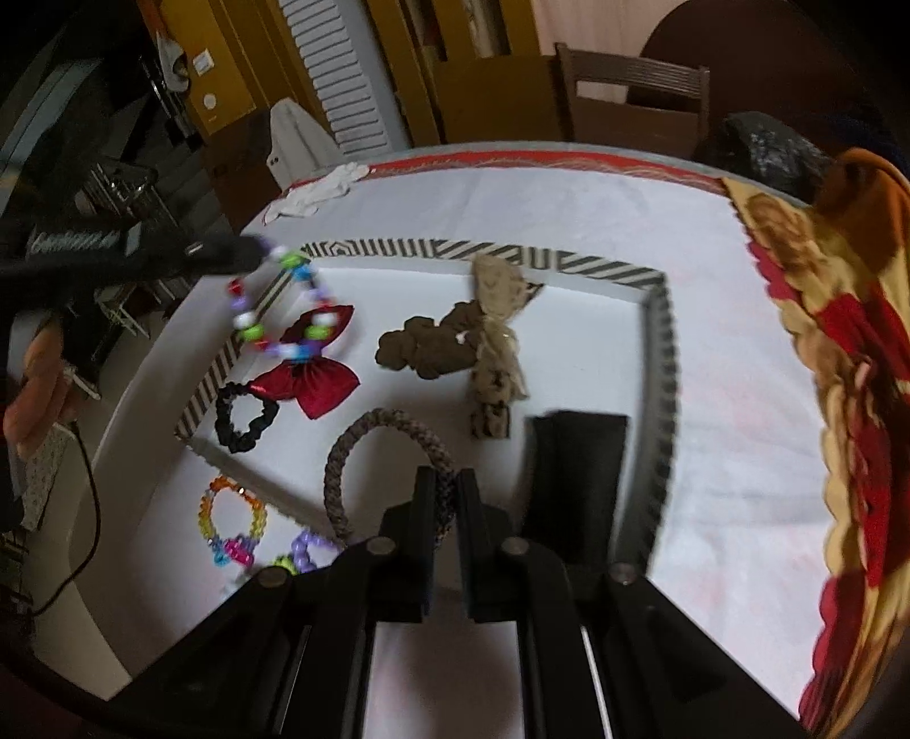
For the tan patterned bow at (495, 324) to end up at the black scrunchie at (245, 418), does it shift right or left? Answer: left
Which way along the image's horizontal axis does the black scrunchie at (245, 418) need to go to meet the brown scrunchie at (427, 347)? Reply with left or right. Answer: right
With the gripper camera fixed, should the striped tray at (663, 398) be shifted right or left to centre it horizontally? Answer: left
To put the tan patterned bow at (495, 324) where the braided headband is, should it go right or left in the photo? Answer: left
